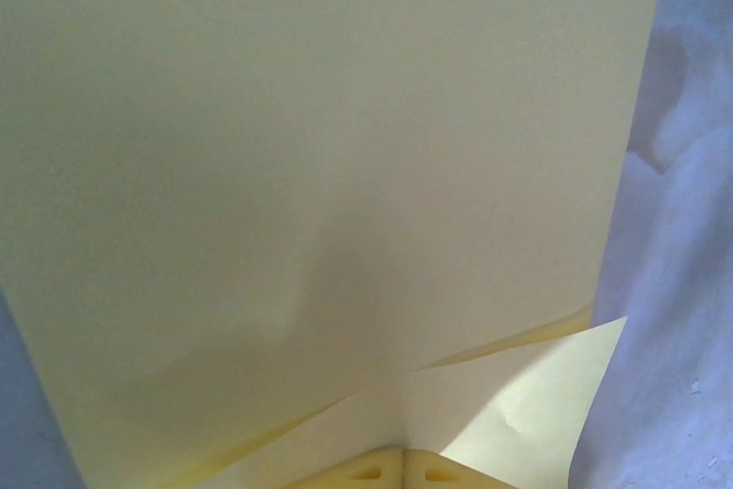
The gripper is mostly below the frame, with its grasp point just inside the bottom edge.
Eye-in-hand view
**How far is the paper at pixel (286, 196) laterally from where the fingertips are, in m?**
Left by 0.015 metres

